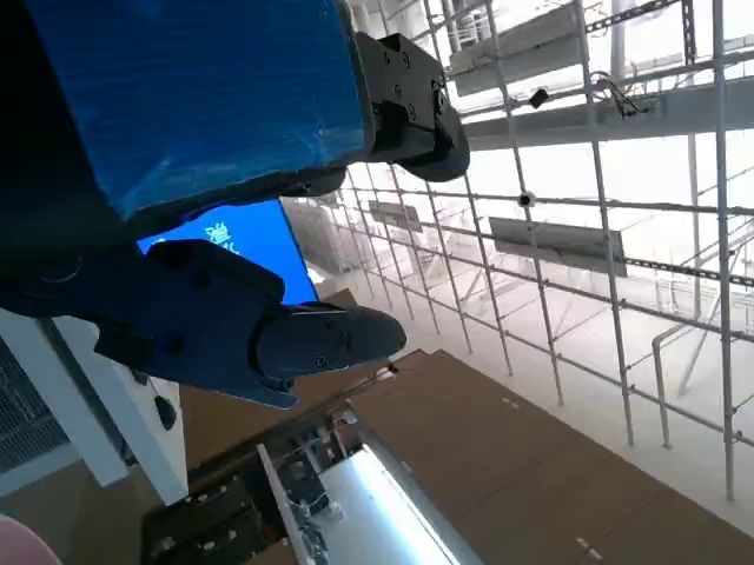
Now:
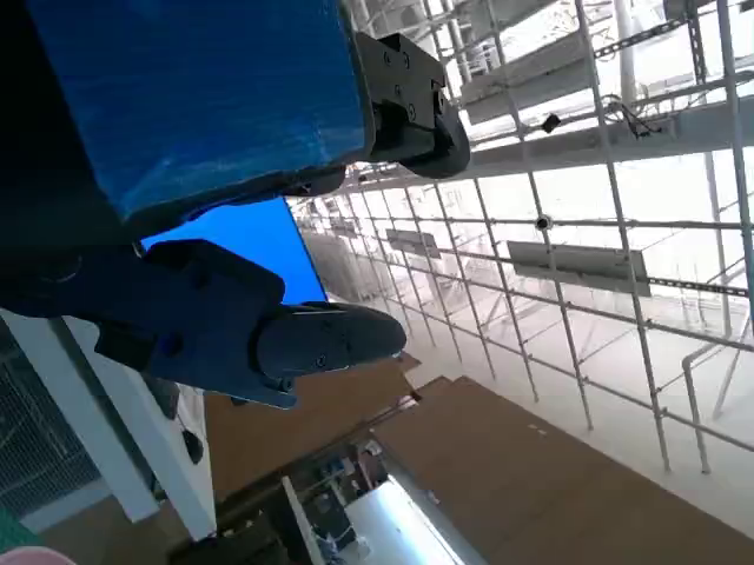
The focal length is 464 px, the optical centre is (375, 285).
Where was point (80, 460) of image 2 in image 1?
[48, 424]
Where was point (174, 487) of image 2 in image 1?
[146, 454]
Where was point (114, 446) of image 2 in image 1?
[83, 411]
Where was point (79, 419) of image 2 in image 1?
[45, 383]
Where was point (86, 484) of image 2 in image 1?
[54, 448]
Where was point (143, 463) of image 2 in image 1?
[113, 428]
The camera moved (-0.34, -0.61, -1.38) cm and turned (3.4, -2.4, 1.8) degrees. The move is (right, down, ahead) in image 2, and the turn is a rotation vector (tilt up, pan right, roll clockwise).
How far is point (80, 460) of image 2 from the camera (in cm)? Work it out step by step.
In image 1: (48, 424)
Lens distortion: small
With the camera's turn undone = (48, 424) rotated by (-3.4, 2.4, -1.8) degrees = (75, 460)
Parallax in x = 75 - 80 = -5 px, too small to triangulate
Depth: about 97.9 cm
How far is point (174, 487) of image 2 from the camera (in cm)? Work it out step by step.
In image 1: (146, 454)
Lens distortion: small
With the camera's turn undone = (146, 454) rotated by (-3.4, 2.4, -1.8) degrees = (170, 489)
Parallax in x = 170 - 174 = -4 px, too small to triangulate
Depth: about 90.2 cm
